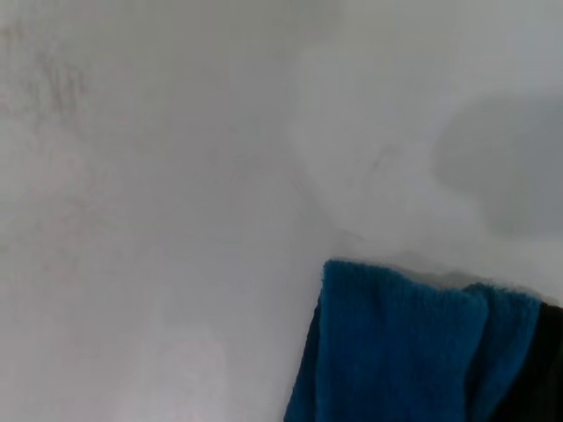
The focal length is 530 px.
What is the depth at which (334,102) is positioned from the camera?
219 mm

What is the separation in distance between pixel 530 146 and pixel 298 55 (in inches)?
3.93

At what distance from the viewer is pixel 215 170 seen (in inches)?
8.60

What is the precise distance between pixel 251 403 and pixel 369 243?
80mm

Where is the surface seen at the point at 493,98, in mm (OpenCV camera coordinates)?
(84, -46, 218)

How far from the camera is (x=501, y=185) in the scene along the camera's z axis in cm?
21.3

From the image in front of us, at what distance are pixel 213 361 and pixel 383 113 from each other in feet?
0.400

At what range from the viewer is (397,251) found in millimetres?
214

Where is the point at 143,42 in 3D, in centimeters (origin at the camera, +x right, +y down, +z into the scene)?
(-6.0, -7.1, 22.4)

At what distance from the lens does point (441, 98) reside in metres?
0.219

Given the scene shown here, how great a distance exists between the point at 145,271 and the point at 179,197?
1.30 inches

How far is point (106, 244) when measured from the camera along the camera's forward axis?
220 mm

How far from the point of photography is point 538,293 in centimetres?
21.1

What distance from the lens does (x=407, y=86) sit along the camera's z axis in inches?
8.58

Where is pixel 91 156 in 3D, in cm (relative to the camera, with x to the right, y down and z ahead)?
(-8.1, -2.3, 22.1)

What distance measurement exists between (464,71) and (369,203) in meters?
0.066

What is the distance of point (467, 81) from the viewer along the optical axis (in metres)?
0.218

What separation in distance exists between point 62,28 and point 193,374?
0.154 metres
